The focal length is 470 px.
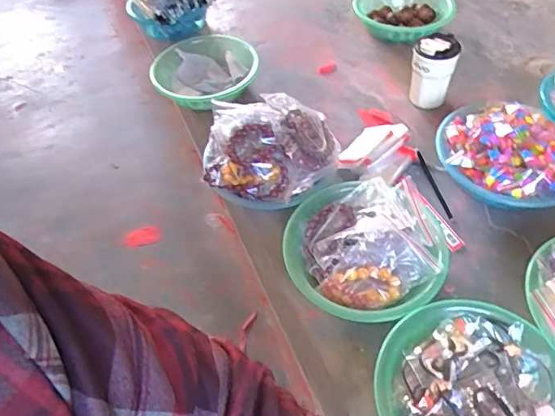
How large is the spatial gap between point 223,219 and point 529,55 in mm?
807

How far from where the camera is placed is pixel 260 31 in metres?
1.256

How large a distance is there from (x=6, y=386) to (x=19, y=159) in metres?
1.356

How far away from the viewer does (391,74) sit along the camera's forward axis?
112.5 centimetres

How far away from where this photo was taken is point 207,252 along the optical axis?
41.61 inches

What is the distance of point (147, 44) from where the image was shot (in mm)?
1658

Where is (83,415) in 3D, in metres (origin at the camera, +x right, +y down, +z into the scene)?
(-0.086, 0.092, 0.210)

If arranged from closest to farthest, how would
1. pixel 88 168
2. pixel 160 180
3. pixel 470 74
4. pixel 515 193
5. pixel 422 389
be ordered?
pixel 422 389 → pixel 515 193 → pixel 470 74 → pixel 160 180 → pixel 88 168

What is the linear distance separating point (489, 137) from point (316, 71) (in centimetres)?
45.1

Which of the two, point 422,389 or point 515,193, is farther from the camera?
point 515,193

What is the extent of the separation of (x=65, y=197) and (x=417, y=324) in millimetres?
939

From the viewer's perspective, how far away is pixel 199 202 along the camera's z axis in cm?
108.9

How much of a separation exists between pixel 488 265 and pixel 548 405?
0.770 ft

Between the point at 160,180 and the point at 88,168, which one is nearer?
the point at 160,180

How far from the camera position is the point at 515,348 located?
0.605 m

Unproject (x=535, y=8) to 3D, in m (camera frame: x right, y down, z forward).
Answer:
(0.667, -0.516, 1.191)

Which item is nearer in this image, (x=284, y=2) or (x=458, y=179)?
(x=458, y=179)

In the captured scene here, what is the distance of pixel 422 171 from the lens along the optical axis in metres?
0.888

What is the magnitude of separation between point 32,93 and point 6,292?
5.094 ft

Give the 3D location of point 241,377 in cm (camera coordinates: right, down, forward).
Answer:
(-2.3, 10.9, 30.3)

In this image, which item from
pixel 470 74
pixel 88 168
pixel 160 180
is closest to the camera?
pixel 470 74

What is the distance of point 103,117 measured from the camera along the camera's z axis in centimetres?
136.0

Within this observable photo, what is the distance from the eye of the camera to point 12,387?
0.593ft
